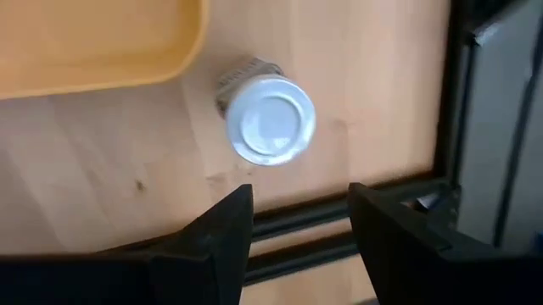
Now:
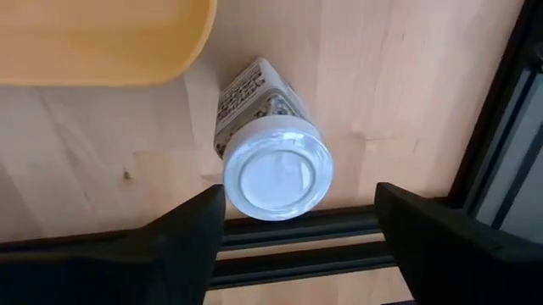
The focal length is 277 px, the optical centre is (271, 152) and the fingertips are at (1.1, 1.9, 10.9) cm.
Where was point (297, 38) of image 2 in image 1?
[276, 36]
